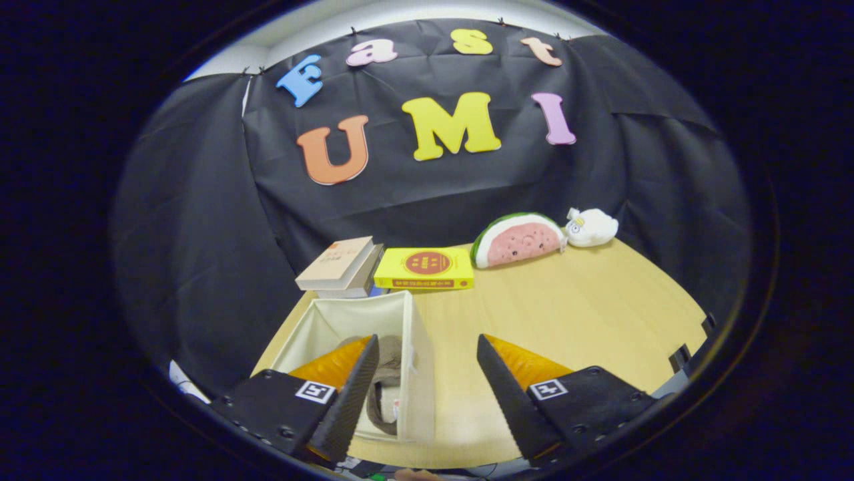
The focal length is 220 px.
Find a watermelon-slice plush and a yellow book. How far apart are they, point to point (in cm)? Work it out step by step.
Watermelon-slice plush: at (523, 236), depth ≈ 58.0 cm
Yellow book: at (416, 268), depth ≈ 58.3 cm
Gap across the image ≈ 32.0 cm
Depth gap = 58.3 - 58.0 = 0.3 cm
Straight-line distance = √(gap across the image² + depth gap²) = √(32.0² + 0.3²) = 32.0 cm
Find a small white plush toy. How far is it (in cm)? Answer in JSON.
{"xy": [591, 226], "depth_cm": 55.1}
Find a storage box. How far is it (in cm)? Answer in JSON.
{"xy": [336, 319], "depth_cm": 34.3}
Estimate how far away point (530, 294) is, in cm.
47.8
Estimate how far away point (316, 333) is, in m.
0.306
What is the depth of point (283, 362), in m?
0.197
